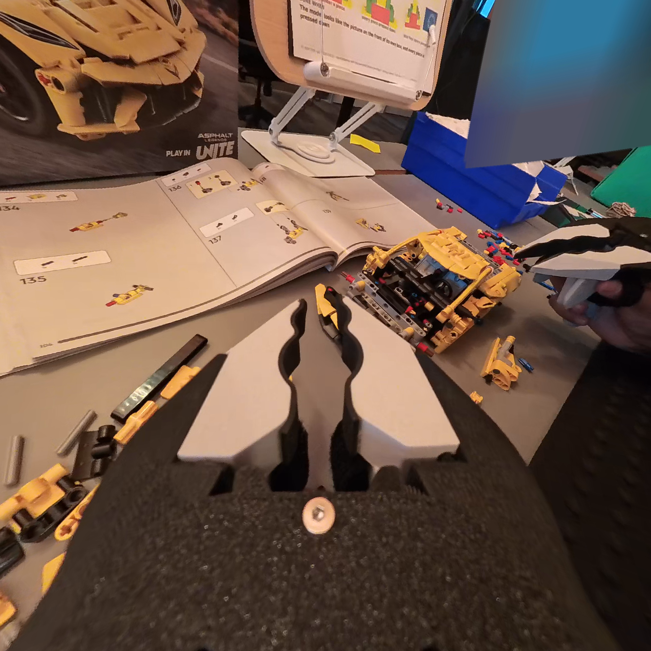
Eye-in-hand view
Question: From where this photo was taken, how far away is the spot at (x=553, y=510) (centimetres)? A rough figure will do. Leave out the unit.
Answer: 18

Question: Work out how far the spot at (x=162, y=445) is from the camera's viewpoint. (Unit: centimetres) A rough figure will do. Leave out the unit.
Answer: 7

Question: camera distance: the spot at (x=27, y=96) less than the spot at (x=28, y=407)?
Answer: No.

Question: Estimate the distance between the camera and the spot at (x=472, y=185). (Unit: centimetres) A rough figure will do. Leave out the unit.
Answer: 53

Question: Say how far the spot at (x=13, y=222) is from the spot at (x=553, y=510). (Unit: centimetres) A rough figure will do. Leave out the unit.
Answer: 45

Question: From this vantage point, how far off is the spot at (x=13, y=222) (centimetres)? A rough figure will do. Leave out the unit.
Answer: 22

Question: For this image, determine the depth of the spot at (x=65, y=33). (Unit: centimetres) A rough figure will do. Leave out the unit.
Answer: 21

